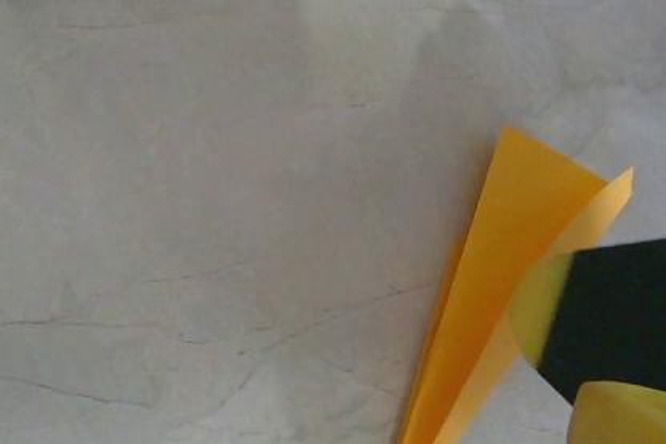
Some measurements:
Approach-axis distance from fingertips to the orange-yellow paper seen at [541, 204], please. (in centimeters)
19.0 cm.
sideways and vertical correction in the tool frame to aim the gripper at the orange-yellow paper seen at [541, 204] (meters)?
Right 0.137 m and down 0.065 m.
